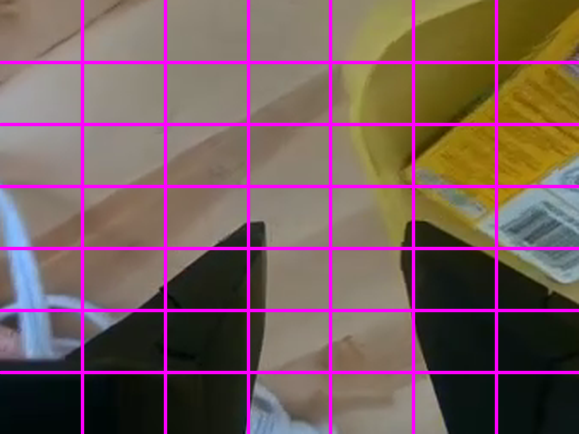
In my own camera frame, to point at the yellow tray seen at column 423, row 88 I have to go up.
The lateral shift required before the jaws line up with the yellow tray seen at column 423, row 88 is 1.0 inches to the right.
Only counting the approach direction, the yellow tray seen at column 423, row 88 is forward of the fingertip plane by 2.0 inches.
